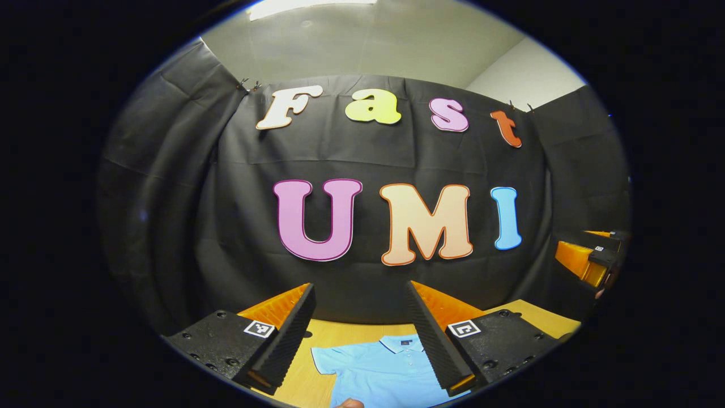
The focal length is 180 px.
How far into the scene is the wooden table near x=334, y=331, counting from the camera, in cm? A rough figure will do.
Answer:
Close to 49 centimetres.
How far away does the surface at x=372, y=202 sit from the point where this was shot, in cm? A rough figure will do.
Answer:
Its depth is about 58 centimetres.
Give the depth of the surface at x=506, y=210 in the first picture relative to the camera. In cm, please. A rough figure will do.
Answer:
That's 56 centimetres.
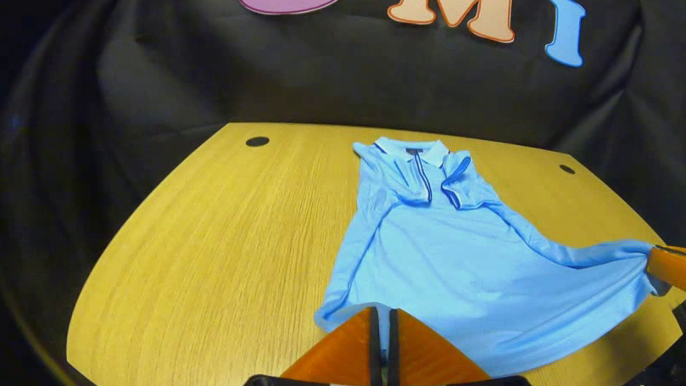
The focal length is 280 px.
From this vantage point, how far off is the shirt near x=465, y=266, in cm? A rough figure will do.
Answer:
29 centimetres, roughly.
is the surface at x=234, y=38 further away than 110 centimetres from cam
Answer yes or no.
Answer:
no
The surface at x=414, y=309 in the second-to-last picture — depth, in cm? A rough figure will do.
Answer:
Somewhere near 12 centimetres.
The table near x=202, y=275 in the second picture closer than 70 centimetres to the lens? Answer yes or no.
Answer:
yes
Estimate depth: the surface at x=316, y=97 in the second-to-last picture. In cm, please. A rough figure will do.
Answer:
It's roughly 66 centimetres from the lens.
